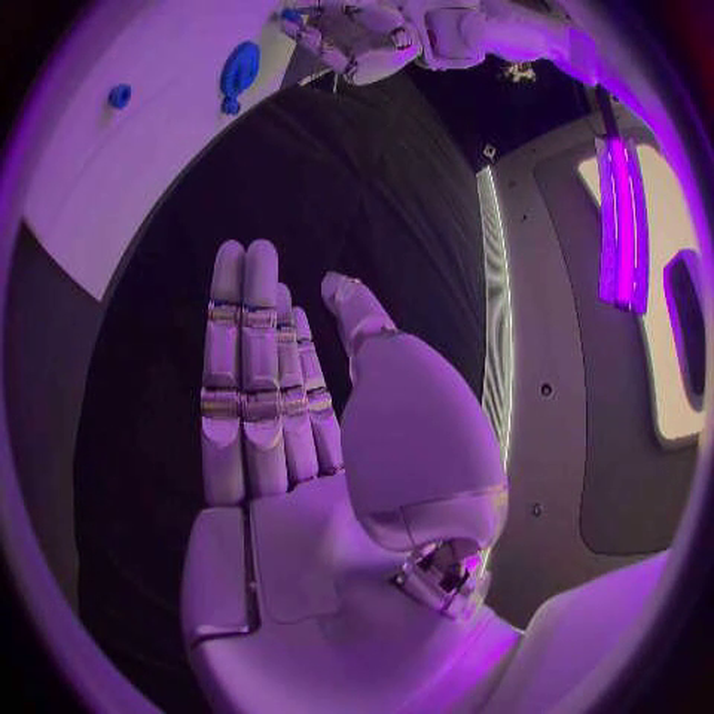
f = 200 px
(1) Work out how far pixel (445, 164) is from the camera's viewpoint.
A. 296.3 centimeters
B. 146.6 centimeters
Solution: B
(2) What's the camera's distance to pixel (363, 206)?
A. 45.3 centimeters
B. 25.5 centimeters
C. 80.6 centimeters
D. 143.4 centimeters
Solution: C
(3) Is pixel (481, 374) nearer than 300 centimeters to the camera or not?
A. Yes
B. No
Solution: A
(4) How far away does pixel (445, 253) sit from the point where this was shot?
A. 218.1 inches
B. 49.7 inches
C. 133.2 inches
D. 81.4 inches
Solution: B
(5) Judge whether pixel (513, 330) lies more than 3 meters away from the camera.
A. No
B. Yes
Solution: A
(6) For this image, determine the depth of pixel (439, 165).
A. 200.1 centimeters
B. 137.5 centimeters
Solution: B
